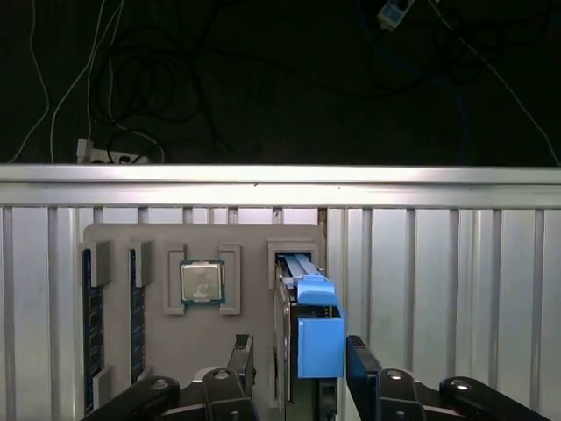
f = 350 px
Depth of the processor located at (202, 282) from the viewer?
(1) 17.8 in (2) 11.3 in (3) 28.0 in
(2)
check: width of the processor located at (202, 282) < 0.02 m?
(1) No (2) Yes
(1)
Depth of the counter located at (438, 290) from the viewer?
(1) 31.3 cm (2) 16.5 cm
(1)
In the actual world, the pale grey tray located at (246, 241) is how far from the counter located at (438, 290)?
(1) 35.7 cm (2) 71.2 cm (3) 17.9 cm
(3)
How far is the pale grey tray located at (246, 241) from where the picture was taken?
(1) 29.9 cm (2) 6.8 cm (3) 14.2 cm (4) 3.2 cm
(1)
